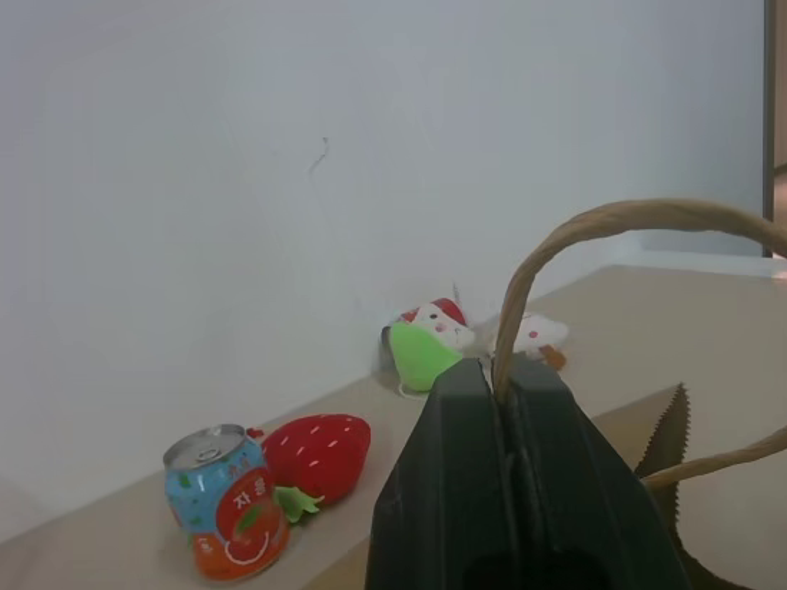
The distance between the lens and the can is 14 in.
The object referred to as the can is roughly 4 in long.
